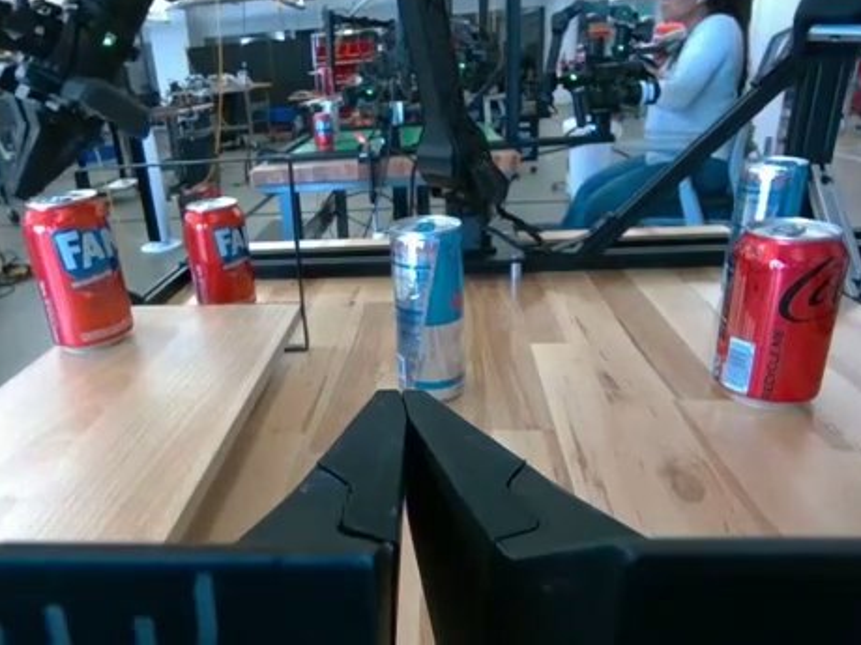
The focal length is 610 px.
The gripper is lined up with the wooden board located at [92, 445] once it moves 17 cm left and 14 cm down.
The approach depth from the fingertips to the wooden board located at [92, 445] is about 22 cm.
